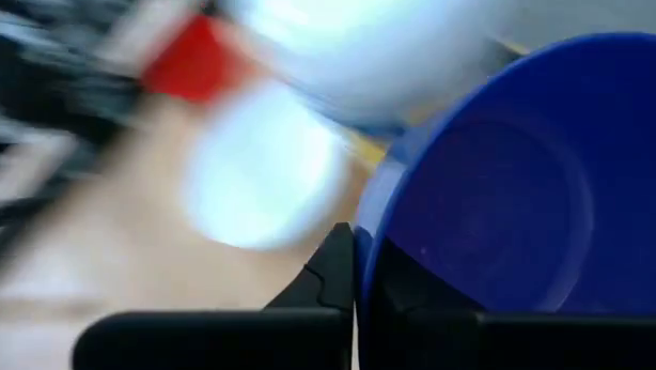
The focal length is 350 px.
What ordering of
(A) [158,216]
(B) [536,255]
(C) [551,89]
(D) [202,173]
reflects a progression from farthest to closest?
1. (A) [158,216]
2. (D) [202,173]
3. (B) [536,255]
4. (C) [551,89]

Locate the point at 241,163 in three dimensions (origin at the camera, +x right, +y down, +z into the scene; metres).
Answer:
(-0.093, -0.024, 0.372)

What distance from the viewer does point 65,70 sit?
17.60 inches

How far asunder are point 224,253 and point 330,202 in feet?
0.479

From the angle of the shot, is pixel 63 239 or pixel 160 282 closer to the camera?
pixel 160 282

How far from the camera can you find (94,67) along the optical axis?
0.479 metres

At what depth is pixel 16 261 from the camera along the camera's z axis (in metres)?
0.553

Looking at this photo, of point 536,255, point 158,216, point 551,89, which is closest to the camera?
point 551,89

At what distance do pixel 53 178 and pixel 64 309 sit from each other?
195mm

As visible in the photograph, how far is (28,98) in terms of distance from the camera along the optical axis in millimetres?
429

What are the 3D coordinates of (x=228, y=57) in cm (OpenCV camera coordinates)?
(-14.0, -17.8, 48.0)

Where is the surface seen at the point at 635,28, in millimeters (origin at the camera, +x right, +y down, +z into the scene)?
(242, -123, 274)

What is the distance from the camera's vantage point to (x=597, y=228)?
13.3 cm

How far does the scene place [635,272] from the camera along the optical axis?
0.127 metres

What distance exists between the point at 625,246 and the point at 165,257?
42.3cm

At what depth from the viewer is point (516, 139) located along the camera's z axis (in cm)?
12.8

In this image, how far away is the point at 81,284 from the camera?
18.25 inches

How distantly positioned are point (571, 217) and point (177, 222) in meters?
0.404

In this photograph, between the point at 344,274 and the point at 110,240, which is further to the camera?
the point at 110,240

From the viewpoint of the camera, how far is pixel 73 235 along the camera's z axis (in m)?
0.510

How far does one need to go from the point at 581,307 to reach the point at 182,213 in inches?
15.87

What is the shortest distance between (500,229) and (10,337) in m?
0.664

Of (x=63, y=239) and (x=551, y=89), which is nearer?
(x=551, y=89)
